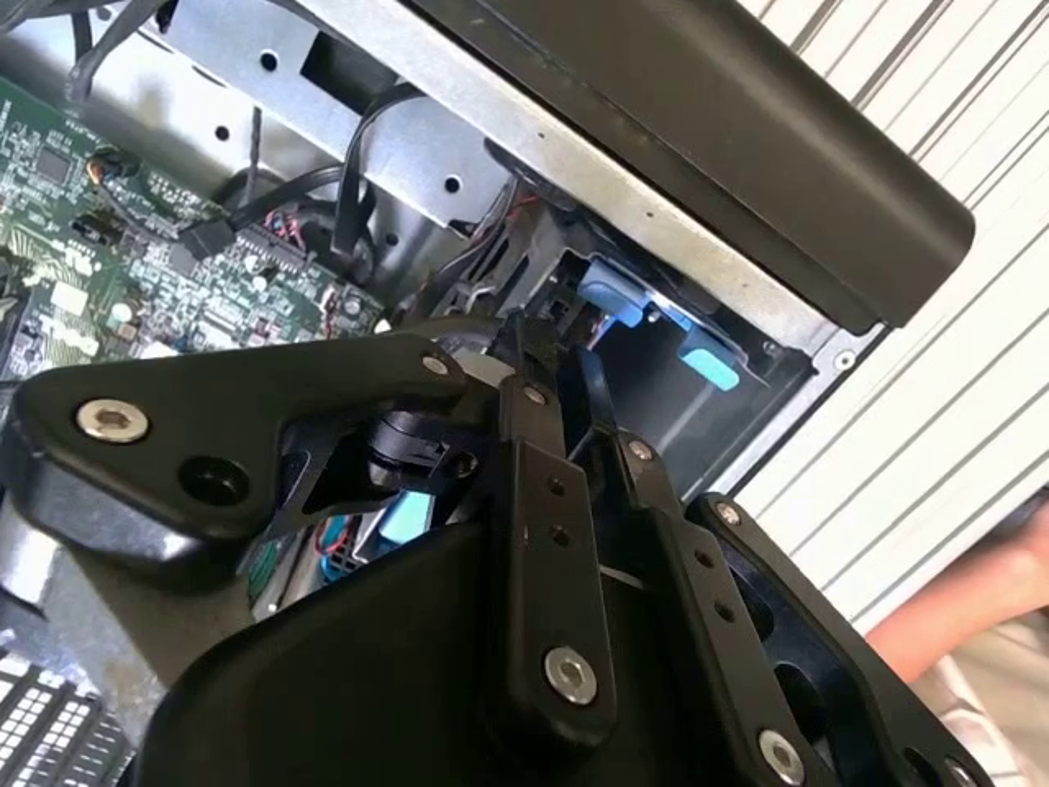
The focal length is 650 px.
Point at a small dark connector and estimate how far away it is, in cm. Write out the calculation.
Pixel: (205, 238)
Edge pixels: (185, 248), (232, 227)
Size in pixels = sqrt((232 - 185)^2 + (248 - 227)^2) = 51 px
Real size: about 2.0 cm
Depth = focal length * real size / size in pixels = 650 * 2.0 / 51 = 25.5 cm
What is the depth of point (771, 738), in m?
0.066
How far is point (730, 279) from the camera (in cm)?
14.6
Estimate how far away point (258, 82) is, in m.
0.187
